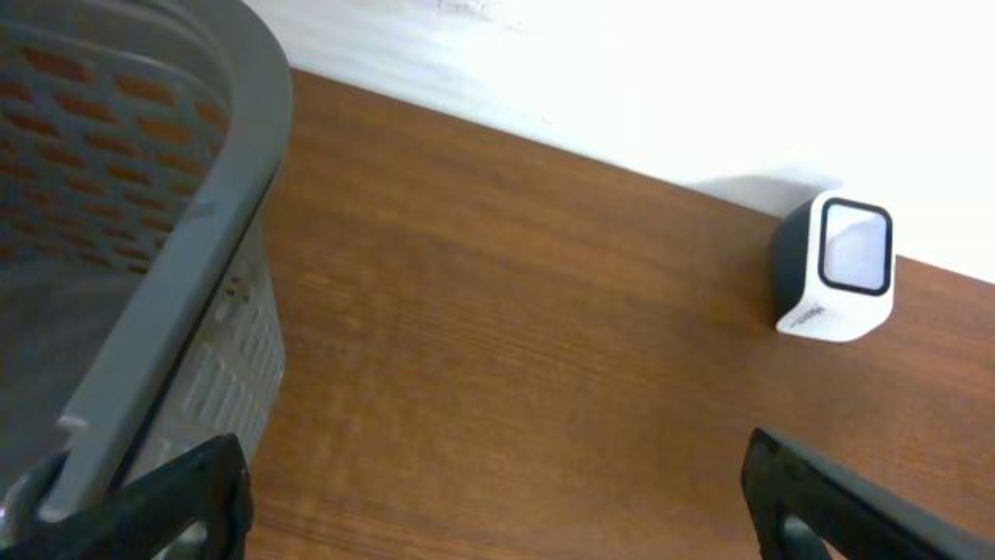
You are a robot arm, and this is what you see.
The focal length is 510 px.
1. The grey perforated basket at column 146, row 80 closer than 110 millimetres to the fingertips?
no
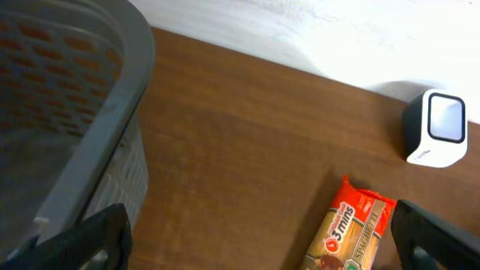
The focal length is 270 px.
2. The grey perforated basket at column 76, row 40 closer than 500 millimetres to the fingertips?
yes
